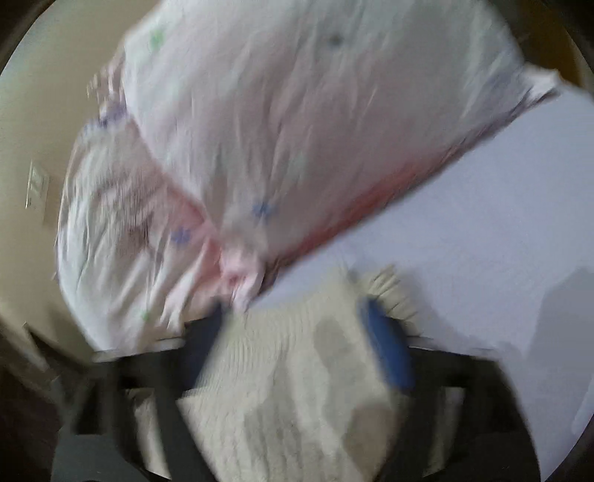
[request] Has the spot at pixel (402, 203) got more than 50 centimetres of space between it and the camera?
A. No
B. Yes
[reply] A
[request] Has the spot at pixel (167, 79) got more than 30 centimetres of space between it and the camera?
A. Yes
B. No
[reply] B
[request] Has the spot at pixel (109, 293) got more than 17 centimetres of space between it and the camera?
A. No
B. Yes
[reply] B
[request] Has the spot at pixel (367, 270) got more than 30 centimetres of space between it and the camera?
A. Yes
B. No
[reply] B
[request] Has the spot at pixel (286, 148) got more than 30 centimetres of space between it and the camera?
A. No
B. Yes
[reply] A
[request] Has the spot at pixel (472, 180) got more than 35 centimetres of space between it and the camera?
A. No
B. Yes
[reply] A
